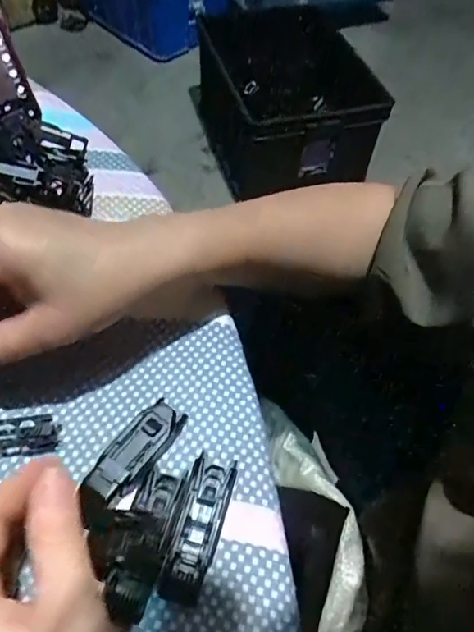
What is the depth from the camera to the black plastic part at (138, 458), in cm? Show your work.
Edges: (170, 405), (96, 496)
Real span across the line of sight ~ 6.0 cm
Span in the image = sqrt((170 - 96)**2 + (496 - 405)**2) = 117 px
Focal length ~ 490 px
Distance = focal length * real span / span in the image = 490 * 6.0 / 117 = 25.1 cm
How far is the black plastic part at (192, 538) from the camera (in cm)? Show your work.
Edges: (214, 464), (175, 602)
Real span across the line of sight ~ 6.9 cm
Span in the image = sqrt((214 - 175)**2 + (602 - 464)**2) = 143 px
Distance = focal length * real span / span in the image = 490 * 6.9 / 143 = 23.6 cm
